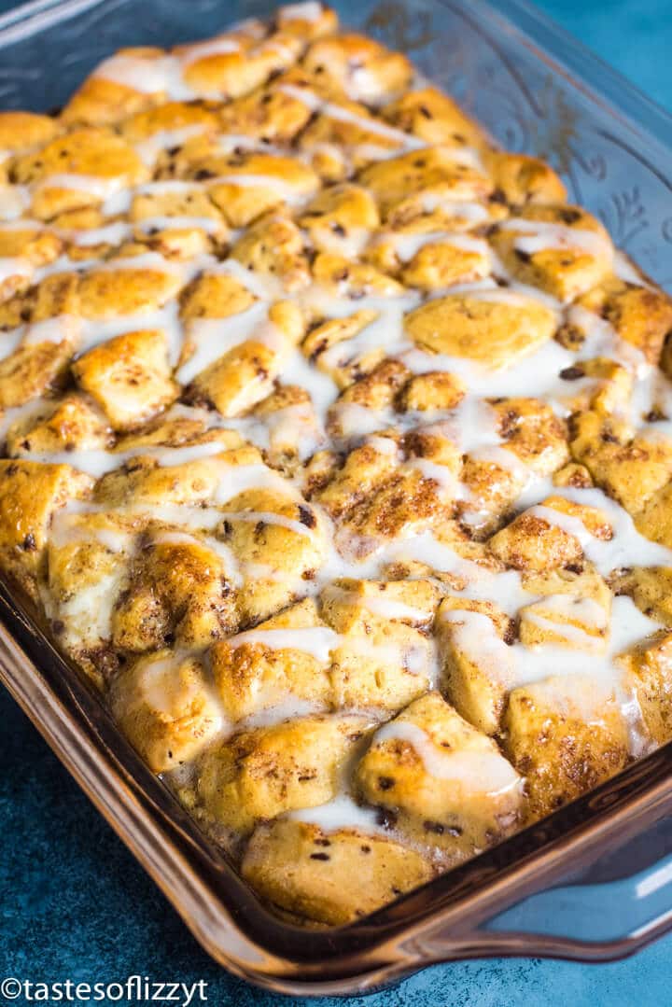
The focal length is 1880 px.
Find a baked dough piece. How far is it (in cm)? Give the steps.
Position in the image: (329, 869)
Edges: (243, 863), (430, 877)
Size in the image = sqrt((430 - 243)**2 + (877 - 863)**2) = 188 px
Real size ~ 4.5 cm
Depth = focal length * real size / size in the image = 1880 * 4.5 / 188 = 45.0 cm
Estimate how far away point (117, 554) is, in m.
0.515
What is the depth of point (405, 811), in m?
0.458
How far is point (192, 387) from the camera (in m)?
0.563
